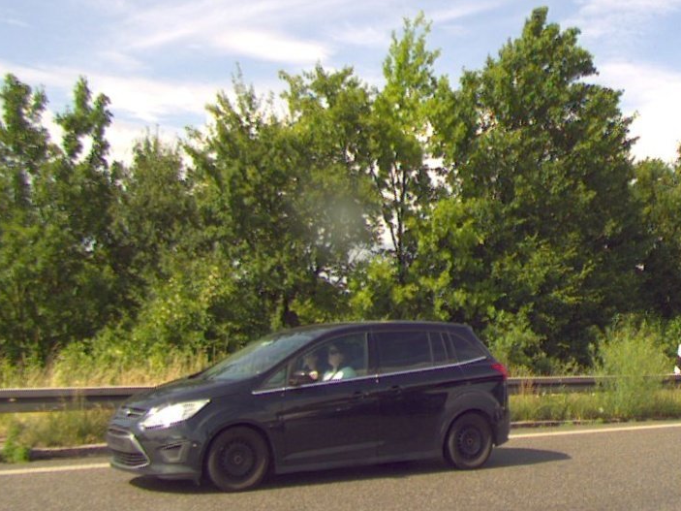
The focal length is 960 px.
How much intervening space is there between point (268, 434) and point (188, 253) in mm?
11024

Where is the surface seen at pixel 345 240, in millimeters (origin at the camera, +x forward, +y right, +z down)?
(20352, 145, -288)

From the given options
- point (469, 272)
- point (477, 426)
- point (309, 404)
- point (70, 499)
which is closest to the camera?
point (70, 499)

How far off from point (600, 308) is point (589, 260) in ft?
3.79

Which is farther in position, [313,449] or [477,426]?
[477,426]

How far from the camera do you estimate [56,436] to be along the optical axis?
12544mm

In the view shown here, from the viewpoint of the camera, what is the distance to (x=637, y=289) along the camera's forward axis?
26721mm

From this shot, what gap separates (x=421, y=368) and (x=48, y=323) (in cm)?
1161

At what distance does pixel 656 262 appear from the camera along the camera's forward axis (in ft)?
86.1

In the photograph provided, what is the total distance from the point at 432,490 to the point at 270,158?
11.8m

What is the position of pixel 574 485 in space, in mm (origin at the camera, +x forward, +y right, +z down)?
(9197, 2319, 2180)

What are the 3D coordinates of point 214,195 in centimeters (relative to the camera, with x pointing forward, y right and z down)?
(1998, -248, -114)

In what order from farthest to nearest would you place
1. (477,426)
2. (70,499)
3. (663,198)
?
1. (663,198)
2. (477,426)
3. (70,499)

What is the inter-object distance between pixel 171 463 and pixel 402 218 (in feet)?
41.9

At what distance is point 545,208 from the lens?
22.0 meters

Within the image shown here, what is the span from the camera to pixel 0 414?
45.0 ft

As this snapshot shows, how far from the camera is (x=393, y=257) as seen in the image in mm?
22029

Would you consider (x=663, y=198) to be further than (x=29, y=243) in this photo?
Yes

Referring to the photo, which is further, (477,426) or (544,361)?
(544,361)

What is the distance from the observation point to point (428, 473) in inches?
391

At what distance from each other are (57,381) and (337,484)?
7.33 metres

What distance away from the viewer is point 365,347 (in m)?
10.4

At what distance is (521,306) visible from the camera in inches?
828
